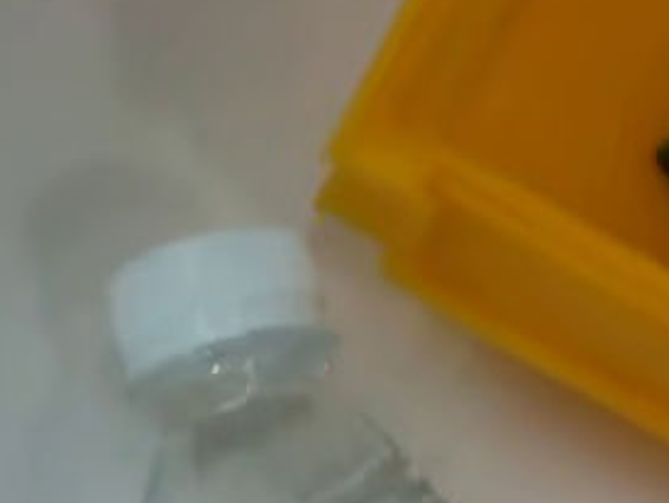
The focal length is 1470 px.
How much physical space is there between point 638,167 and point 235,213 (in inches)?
2.92

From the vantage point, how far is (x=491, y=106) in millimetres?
276

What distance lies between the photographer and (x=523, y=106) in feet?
0.91

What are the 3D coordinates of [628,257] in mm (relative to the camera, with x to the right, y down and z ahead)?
(40, 1, 207)

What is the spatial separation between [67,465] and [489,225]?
8.2 centimetres

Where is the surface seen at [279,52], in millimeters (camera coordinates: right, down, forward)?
(-10, -36, 271)

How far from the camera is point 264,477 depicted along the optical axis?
21.6 cm

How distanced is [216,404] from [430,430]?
52 mm

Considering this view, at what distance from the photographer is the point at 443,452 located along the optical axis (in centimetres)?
25.4

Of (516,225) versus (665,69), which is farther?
(665,69)

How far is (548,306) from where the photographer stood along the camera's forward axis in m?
0.22

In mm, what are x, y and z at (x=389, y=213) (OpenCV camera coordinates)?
(8, -5, 219)

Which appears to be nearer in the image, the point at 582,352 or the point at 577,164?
the point at 582,352

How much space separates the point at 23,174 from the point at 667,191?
0.379ft

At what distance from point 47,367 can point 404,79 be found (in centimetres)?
7.9

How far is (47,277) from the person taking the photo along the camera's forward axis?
249mm

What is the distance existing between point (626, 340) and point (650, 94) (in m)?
0.08

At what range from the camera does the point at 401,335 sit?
25.9cm

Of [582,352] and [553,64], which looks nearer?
[582,352]

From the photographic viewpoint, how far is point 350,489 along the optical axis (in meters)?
0.22

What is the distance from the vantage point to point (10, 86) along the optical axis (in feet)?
0.85
